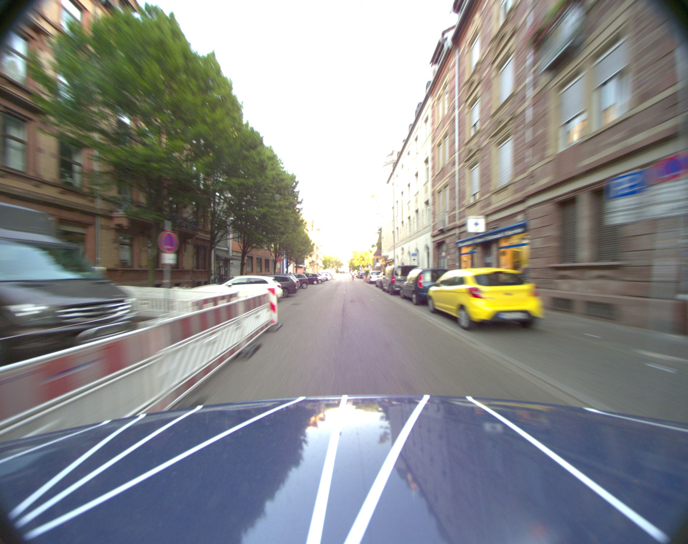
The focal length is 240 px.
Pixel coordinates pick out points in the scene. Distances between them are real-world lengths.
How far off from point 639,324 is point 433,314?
15.0ft

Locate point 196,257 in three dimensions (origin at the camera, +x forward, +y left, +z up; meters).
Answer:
(23.33, 14.42, 1.67)

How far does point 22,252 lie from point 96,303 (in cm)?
155

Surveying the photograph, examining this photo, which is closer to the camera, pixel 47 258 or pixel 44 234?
pixel 47 258

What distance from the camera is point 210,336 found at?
3.64 metres

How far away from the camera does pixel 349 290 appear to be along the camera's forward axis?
69.3 feet

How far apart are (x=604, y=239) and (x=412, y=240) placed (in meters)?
18.7

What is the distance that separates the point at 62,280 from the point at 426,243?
20.4m

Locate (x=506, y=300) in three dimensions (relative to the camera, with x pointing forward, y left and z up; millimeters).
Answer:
(5519, -3684, -593)

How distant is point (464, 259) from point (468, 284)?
9491 millimetres

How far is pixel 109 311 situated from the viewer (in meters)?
4.70

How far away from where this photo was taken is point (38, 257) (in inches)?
179

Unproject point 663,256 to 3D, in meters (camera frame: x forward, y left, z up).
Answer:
(5.05, -6.64, 0.39)

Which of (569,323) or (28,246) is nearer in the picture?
(28,246)

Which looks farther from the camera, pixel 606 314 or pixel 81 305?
pixel 606 314

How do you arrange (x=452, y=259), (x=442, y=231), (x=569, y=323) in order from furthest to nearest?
1. (x=442, y=231)
2. (x=452, y=259)
3. (x=569, y=323)

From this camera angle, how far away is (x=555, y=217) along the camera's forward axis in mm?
7705

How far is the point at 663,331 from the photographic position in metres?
4.98

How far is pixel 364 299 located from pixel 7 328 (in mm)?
12546

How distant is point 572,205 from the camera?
23.9 ft

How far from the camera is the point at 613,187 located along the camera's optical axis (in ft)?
14.1

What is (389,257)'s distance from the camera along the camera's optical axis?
3872 centimetres

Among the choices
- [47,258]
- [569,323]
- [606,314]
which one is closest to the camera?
[47,258]
